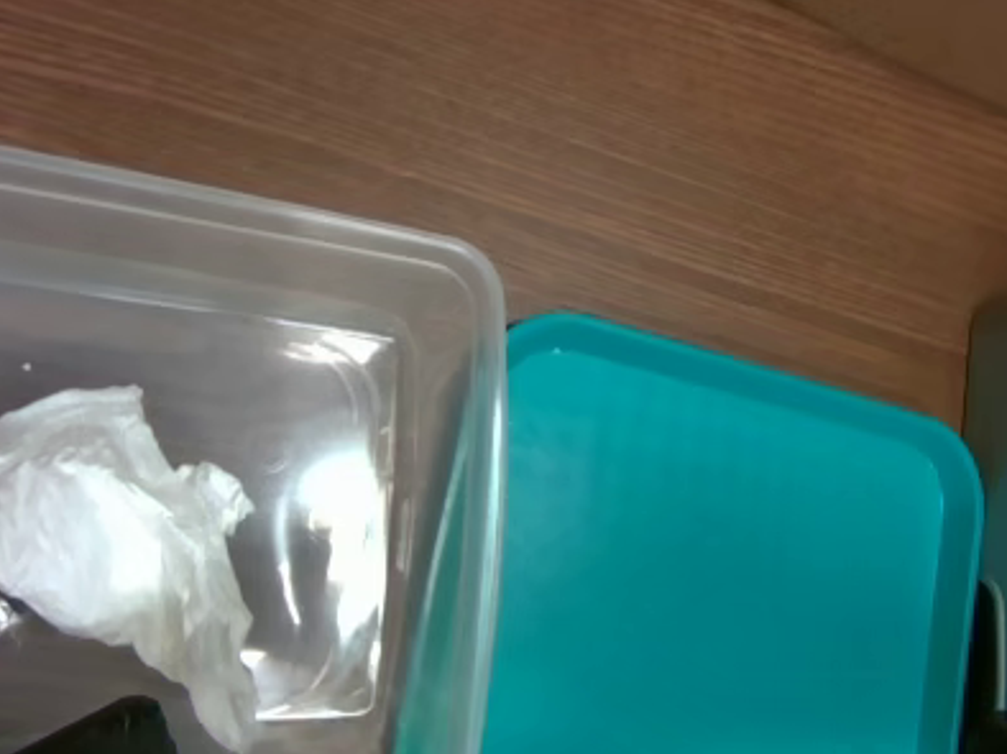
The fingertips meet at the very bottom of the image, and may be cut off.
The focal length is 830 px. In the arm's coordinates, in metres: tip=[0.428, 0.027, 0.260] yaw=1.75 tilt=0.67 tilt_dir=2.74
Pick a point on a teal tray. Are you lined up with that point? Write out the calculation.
Teal tray: pixel (742, 538)
Spot straight below the gripper: (312, 586)
Gap right in the image ≈ 0.207 m
Gap up in the image ≈ 0.020 m
Image right, in the arm's axes = (cos(yaw), sin(yaw)) = (cos(1.75), sin(1.75)) = (-0.178, 0.984)
Image up, in the arm's axes = (-sin(yaw), cos(yaw)) = (-0.984, -0.178)
Move = gap right × image right + gap up × image up = 0.207 × (-0.178, 0.984) + 0.020 × (-0.984, -0.178) = (-0.057, 0.200) m
New position = tip + move = (0.428, 0.027) + (-0.057, 0.200) = (0.371, 0.227) m
Distance to move = √((-0.057)² + 0.200²) = 0.208 m
Lined up (within 0.02 m)? 0.208 ≥ 0.02, so no
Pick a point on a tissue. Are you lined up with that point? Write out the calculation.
Tissue: pixel (62, 509)
Spot straight below the gripper: (312, 586)
Gap right in the image ≈ -0.082 m
Gap up in the image ≈ 0.029 m
Image right, in the arm's axes = (cos(yaw), sin(yaw)) = (cos(1.75), sin(1.75)) = (-0.178, 0.984)
Image up, in the arm's axes = (-sin(yaw), cos(yaw)) = (-0.984, -0.178)
Move = gap right × image right + gap up × image up = -0.082 × (-0.178, 0.984) + 0.029 × (-0.984, -0.178) = (-0.014, -0.086) m
New position = tip + move = (0.428, 0.027) + (-0.014, -0.086) = (0.414, -0.059) m
Distance to move = √((-0.014)² + (-0.086)²) = 0.087 m
Lined up (within 0.02 m)? 0.087 ≥ 0.02, so no
